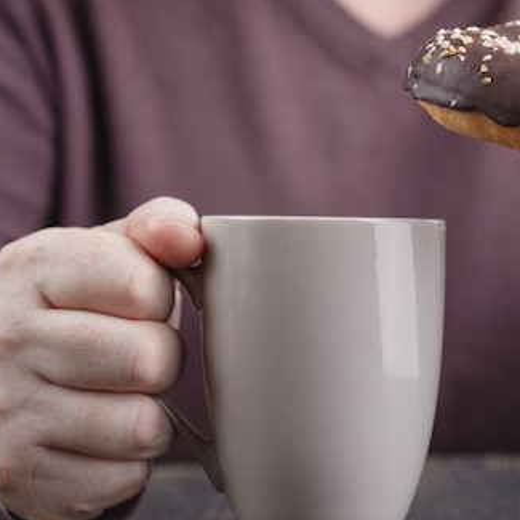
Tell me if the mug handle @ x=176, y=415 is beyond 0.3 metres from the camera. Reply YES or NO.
YES
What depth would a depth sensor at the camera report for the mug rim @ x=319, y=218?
approximately 0.549 metres
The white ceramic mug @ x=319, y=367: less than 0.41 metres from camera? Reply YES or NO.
NO
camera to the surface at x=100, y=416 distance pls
approximately 0.575 metres
